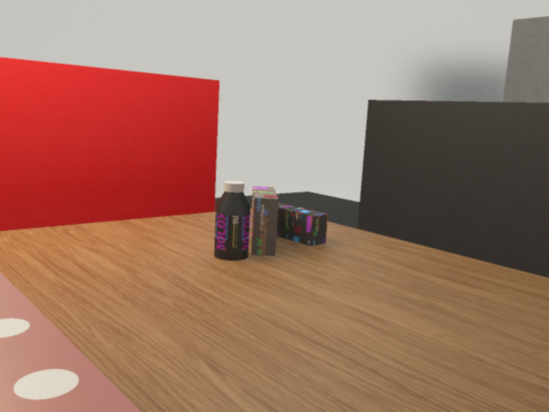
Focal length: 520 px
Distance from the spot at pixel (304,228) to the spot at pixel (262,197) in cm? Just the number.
12.9
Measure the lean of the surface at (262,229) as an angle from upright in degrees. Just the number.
0
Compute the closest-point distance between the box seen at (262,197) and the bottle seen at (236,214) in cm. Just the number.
0.7
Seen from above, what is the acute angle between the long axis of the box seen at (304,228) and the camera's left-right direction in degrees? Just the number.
47
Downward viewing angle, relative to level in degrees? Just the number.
10
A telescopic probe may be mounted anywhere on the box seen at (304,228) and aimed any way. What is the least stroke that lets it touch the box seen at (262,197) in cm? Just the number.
1.0
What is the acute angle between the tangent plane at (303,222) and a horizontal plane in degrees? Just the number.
90
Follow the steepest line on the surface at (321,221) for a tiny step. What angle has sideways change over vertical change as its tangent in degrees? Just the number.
0
